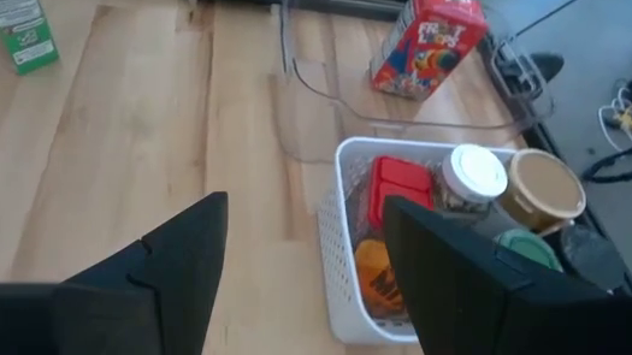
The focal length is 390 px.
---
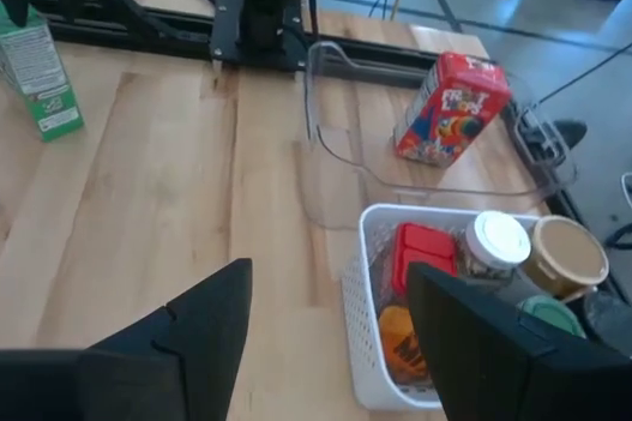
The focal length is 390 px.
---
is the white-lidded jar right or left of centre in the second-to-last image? Right.
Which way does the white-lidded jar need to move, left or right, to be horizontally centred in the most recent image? Left.
